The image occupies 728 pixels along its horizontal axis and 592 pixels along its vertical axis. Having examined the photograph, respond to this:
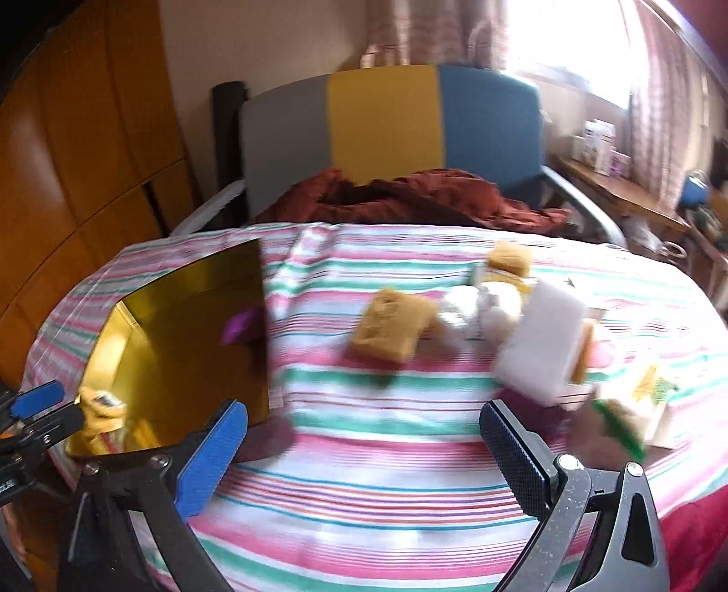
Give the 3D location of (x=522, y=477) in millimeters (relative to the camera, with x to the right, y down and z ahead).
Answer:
(51, 52, 69)

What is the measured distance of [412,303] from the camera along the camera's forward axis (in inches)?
10.10

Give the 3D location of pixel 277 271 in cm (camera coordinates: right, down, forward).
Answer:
(-12.2, -6.6, 37.9)

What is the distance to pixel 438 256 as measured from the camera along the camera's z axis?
0.373 meters

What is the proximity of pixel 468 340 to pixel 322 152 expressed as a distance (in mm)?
861

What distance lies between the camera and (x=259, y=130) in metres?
0.825

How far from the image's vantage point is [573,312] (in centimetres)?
17.6

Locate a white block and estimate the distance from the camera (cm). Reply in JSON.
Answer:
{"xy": [542, 342], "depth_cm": 17.8}

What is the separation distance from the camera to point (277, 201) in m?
0.609

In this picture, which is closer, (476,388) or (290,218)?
(476,388)

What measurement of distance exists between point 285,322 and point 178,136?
1462 mm

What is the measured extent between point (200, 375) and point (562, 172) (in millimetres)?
1348

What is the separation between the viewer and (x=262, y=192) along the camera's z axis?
96.2 cm

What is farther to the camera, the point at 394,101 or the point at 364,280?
the point at 394,101

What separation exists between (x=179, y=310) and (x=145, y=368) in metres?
0.107

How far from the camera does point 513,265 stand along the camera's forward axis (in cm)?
29.4

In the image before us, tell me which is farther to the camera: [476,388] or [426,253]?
[426,253]

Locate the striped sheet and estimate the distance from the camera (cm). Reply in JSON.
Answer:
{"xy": [364, 478], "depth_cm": 18.0}

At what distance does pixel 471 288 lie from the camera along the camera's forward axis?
0.280 metres
